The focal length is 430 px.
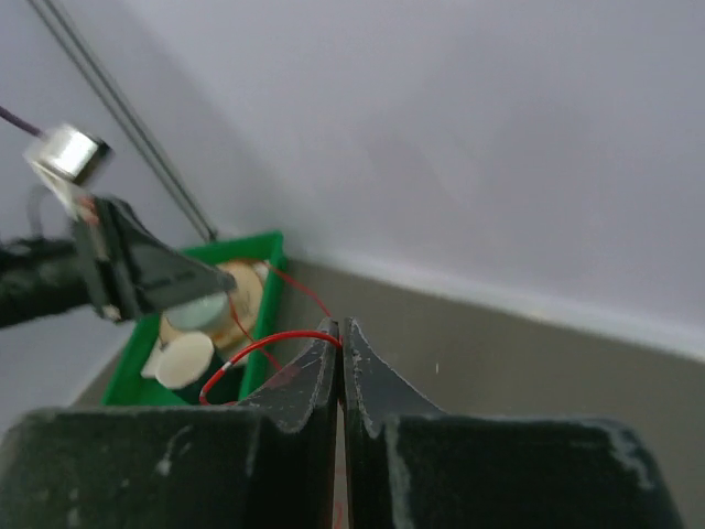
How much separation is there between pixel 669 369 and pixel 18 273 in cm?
67.0

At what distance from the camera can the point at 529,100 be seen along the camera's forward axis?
0.42m

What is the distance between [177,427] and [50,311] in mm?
374

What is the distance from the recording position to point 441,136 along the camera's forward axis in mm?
506

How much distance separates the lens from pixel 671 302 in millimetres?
516

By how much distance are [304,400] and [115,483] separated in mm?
50

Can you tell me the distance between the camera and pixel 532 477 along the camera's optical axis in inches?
1.22

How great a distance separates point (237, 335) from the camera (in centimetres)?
69.9

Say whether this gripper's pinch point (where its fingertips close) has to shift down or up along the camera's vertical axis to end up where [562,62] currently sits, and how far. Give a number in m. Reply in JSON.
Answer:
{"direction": "up", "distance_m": 0.205}

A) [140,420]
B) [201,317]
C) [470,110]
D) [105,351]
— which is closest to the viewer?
[140,420]

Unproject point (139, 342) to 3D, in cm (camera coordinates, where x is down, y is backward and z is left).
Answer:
(12.5, -72.5, 36.0)

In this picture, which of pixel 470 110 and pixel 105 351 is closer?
pixel 470 110

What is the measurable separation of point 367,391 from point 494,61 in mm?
420

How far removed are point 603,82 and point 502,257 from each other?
26.8cm

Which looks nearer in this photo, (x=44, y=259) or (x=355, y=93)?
(x=44, y=259)

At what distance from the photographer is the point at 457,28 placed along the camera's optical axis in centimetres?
40.7

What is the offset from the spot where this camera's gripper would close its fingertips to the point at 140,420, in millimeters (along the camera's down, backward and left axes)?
(-8, 115, 13)

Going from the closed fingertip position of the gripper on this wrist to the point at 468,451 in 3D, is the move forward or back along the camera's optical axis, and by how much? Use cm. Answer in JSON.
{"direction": "back", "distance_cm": 11.7}

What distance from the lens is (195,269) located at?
1.194 ft

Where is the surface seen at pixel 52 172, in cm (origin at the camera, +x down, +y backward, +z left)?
(-7.1, -31.7, 22.3)

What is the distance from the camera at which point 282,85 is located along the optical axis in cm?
56.9

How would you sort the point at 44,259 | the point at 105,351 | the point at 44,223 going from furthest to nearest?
1. the point at 105,351
2. the point at 44,223
3. the point at 44,259

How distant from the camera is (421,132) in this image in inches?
20.31

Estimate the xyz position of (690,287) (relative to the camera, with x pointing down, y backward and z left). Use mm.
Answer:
(22, -488, -386)

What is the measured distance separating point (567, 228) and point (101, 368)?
797 mm

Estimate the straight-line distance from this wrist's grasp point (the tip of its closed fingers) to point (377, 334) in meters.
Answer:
0.52

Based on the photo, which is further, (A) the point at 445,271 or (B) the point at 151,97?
(B) the point at 151,97
